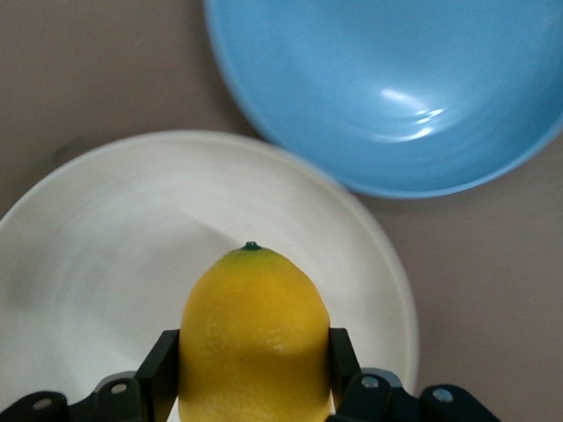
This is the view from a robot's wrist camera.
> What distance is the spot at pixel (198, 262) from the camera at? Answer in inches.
About 7.9in from the camera.
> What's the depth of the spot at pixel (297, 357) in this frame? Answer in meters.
I'd say 0.132m.
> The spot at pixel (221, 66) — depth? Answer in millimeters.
I'd say 201mm.
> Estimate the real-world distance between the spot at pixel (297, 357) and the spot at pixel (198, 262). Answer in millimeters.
That's roughly 88mm.
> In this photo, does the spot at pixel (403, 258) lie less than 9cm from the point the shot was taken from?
no
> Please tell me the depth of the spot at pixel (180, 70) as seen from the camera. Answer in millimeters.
Depth: 201mm.
